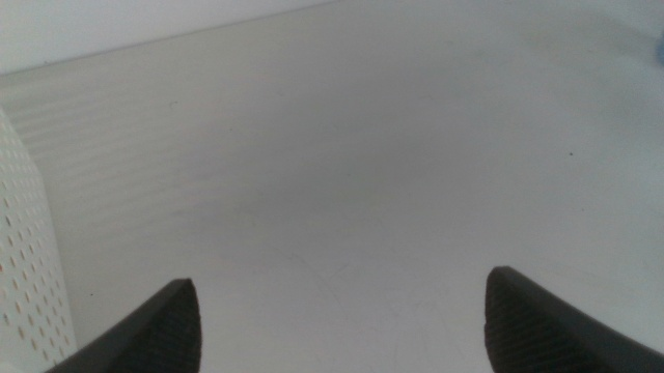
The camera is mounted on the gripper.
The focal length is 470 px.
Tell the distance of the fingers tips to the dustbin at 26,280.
The distance separating the dustbin at 26,280 from the fingertips is 0.250 m.
